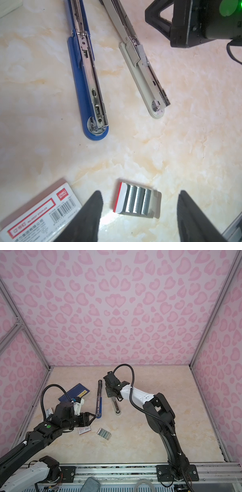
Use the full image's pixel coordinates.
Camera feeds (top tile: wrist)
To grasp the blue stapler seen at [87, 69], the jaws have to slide left.
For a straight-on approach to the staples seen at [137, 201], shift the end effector 1 millimeter to the left and 117 millimeters down.
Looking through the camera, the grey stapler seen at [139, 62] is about 248 millimeters away.
